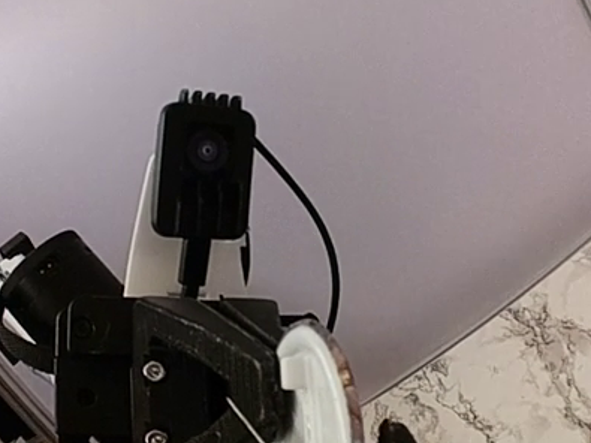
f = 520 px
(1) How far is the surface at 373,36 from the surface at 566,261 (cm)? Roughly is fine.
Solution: About 40 cm.
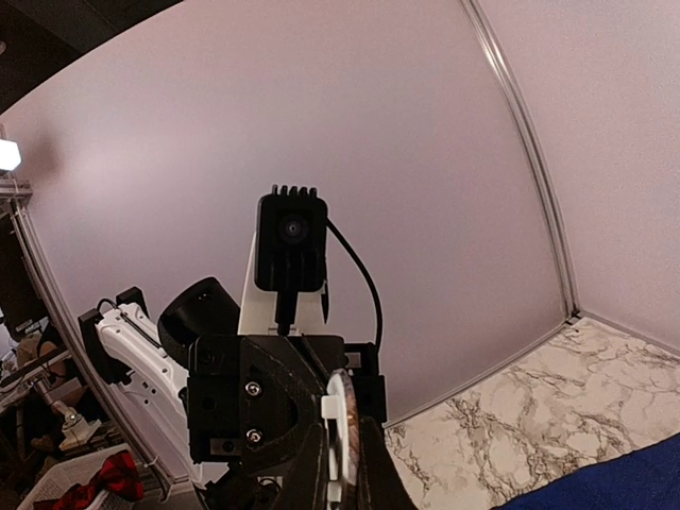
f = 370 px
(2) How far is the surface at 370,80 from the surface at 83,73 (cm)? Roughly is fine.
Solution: About 58 cm.
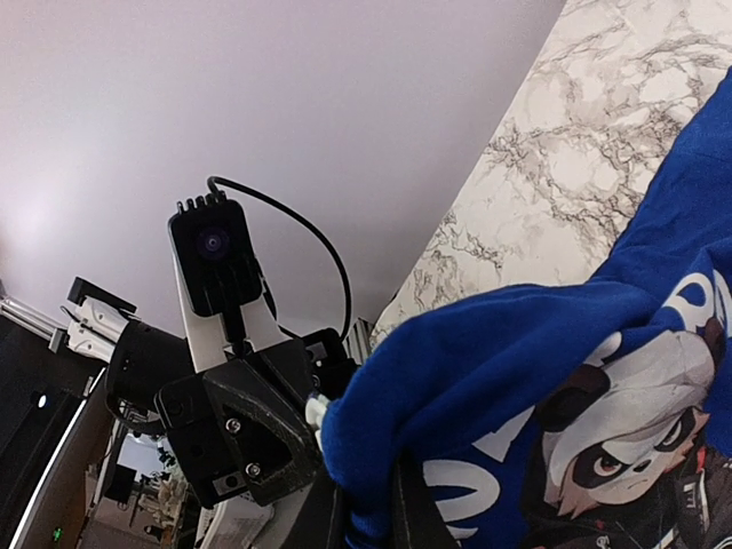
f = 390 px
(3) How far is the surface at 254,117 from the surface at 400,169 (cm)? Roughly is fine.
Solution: About 24 cm.
